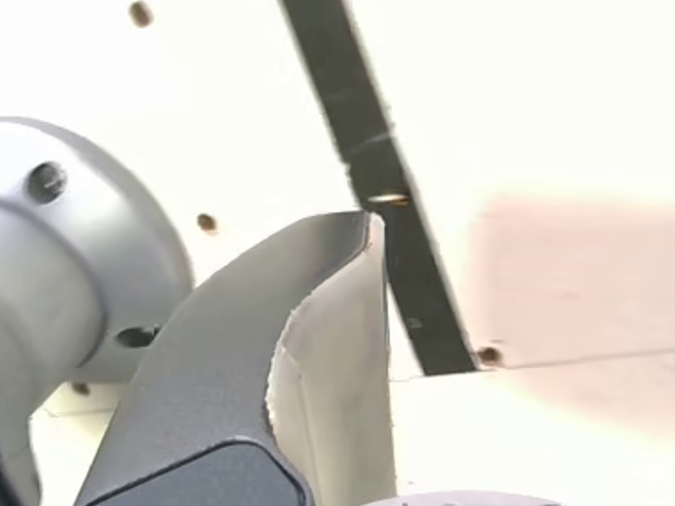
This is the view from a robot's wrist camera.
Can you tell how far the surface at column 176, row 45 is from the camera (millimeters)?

203 mm.

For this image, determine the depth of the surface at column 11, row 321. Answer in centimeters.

20.3 cm.

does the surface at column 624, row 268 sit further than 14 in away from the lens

No.

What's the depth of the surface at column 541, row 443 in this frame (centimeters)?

24.0 cm.

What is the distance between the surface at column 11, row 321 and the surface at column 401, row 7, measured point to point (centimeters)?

14.0 cm.

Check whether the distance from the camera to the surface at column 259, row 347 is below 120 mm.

Yes.

